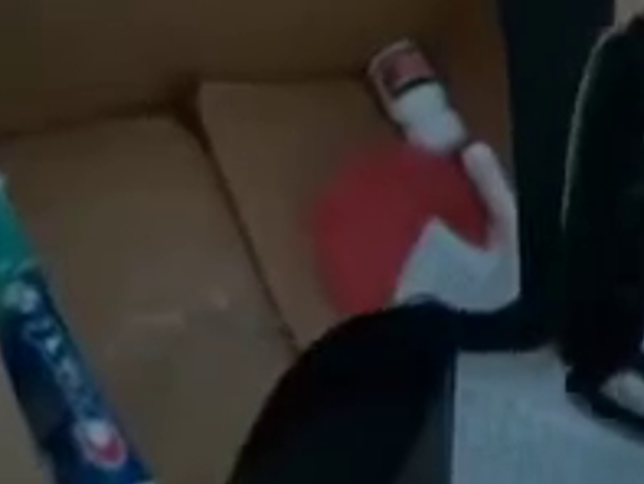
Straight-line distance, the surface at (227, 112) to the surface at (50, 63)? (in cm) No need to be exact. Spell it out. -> Eleven centimetres.
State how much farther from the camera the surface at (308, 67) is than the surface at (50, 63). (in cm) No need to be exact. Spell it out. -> Ten centimetres.
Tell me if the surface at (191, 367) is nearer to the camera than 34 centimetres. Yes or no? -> No.
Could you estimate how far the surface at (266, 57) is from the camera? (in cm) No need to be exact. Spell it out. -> Fifty-eight centimetres.
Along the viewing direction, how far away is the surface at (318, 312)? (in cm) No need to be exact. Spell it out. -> Fifty-five centimetres.
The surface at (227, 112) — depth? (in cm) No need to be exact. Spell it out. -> Fifty-nine centimetres.
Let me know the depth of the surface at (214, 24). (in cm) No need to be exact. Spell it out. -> Fifty-three centimetres.
